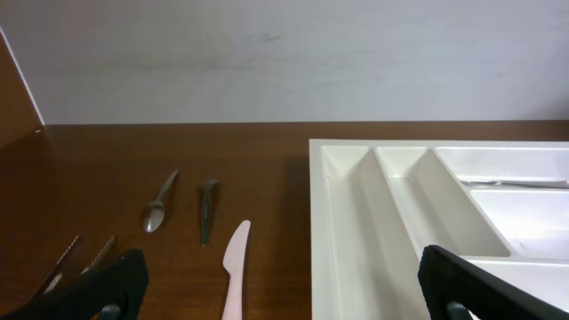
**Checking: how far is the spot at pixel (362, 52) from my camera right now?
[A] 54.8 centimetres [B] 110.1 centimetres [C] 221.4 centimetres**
[A] 54.8 centimetres

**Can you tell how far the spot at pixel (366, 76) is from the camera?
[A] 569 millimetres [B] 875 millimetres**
[A] 569 millimetres

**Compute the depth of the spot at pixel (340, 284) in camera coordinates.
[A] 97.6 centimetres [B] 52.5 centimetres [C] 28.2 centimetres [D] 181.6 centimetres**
[C] 28.2 centimetres

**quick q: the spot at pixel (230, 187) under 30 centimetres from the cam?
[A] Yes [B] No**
[B] No

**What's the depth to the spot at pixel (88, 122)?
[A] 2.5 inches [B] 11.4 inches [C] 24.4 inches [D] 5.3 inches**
[C] 24.4 inches

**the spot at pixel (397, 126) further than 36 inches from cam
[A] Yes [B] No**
[B] No

